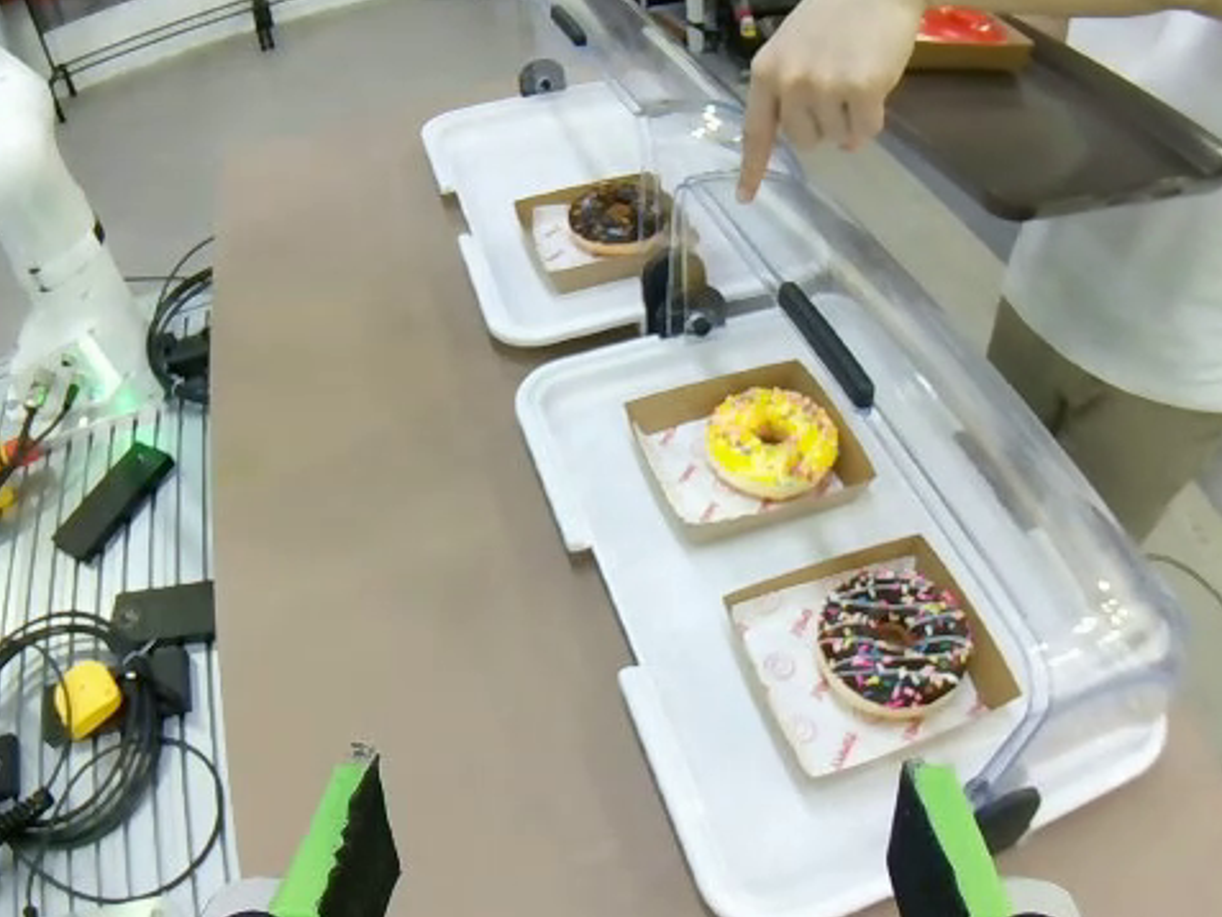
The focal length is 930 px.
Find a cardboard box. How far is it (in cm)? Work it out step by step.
Pixel: (708, 508)
Edge pixels: (652, 476), (845, 423)
Span in pixels = √((845 - 652)² + (476 - 423)²) = 200 px
Actual span ≈ 14.4 cm
Distance from the camera = focal length · actual span / span in pixels = 930 · 14.4 / 200 = 67.0 cm
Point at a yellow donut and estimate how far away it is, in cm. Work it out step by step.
Pixel: (769, 441)
Edge pixels: (708, 443), (836, 443)
Span in pixels = 836 - 708 = 128 px
Actual span ≈ 9.0 cm
Distance from the camera = focal length · actual span / span in pixels = 930 · 9.0 / 128 = 65.4 cm
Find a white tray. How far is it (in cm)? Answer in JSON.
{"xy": [787, 851], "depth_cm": 48.3}
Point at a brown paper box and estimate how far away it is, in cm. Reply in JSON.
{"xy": [690, 403], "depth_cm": 68.6}
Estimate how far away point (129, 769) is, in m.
0.70
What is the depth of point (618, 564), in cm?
61.2
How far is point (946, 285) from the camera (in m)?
2.19
